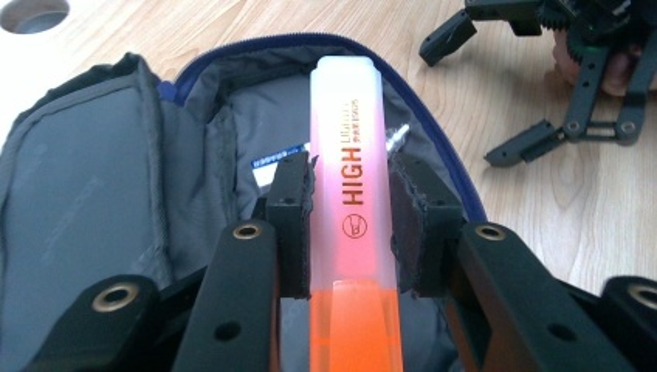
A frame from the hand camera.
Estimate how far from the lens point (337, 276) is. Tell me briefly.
The camera is 8.4 cm from point (337, 276).

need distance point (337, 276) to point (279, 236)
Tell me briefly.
About 1.8 cm.

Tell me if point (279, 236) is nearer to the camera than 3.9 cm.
no

